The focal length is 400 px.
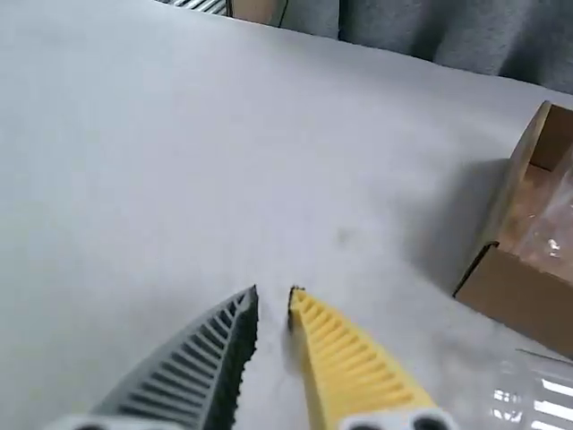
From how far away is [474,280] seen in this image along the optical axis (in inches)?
8.16

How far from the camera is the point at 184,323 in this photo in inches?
8.06

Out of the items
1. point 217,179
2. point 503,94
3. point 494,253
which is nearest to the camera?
point 494,253

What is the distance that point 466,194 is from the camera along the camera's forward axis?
28.3 cm

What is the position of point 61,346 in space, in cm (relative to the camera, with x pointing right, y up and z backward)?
(-10.7, -6.2, -19.3)

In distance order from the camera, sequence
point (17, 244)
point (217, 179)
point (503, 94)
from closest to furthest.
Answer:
point (17, 244) < point (217, 179) < point (503, 94)

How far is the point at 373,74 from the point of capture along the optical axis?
38.8 cm

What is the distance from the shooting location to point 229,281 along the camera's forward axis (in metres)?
0.223

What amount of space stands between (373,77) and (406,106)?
52mm

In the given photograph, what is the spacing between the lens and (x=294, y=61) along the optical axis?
397 mm

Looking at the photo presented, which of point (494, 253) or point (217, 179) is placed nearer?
point (494, 253)

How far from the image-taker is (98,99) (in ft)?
1.082

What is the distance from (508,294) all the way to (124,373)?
0.188 m

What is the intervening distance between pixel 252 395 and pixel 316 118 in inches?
8.84

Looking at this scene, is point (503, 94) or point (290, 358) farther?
point (503, 94)

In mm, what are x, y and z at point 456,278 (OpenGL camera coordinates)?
(98, -35, -235)

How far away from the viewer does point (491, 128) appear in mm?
341

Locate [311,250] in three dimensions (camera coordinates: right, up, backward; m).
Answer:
(0.015, -0.020, -0.242)

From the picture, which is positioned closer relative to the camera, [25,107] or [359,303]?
[359,303]

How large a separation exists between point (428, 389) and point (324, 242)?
0.316 ft

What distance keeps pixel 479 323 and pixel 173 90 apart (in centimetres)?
29.0

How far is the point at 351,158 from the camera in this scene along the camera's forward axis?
0.992 feet

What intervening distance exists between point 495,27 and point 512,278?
28.7cm
